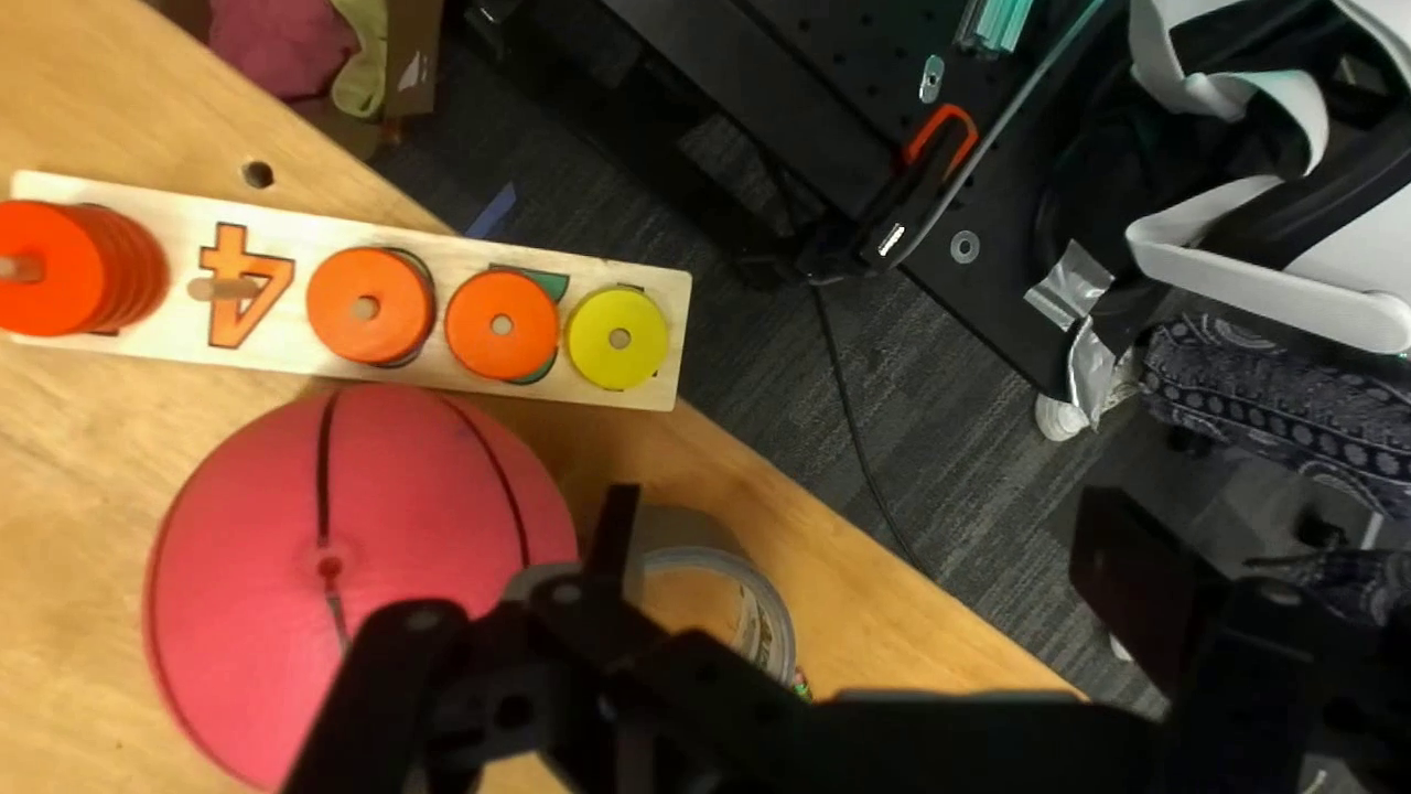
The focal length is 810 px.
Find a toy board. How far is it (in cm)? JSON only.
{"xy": [271, 238], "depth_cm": 26.7}
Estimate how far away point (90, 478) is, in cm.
27.8
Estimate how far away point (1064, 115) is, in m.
0.48
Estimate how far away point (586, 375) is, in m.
0.29
